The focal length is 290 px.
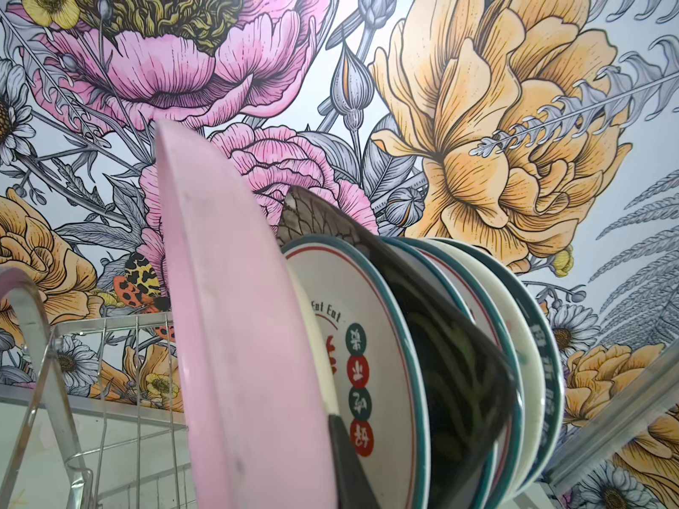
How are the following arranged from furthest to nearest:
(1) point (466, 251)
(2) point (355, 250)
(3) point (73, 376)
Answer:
(3) point (73, 376) > (1) point (466, 251) > (2) point (355, 250)

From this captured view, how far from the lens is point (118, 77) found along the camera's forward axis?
293 millimetres

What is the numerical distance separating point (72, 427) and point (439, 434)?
312mm

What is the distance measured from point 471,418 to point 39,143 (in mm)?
485

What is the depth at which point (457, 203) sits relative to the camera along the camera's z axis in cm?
40.0

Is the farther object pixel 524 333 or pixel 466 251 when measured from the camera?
pixel 466 251

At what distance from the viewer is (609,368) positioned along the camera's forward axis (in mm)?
559

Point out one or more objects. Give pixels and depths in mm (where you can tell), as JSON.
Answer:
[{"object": "pink plate", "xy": [242, 330]}, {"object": "teal-rimmed plate", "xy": [545, 350], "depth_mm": 187}, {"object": "dark square plate", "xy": [458, 352], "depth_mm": 115}, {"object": "white plate", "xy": [370, 352], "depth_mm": 160}]

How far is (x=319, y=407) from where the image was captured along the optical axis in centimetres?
6.6

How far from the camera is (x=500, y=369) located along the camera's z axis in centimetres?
9.9

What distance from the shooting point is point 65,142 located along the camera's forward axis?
30.9cm

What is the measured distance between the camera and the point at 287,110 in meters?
0.33

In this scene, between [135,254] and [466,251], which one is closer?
[466,251]

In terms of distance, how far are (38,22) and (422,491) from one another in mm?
480

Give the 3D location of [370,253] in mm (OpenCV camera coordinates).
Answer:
(15, 0, 158)

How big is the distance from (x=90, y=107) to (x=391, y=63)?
33.9 centimetres

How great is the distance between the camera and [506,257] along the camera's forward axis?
17.36 inches

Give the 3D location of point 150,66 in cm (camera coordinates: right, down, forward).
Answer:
(-20.5, -19.0, 29.5)
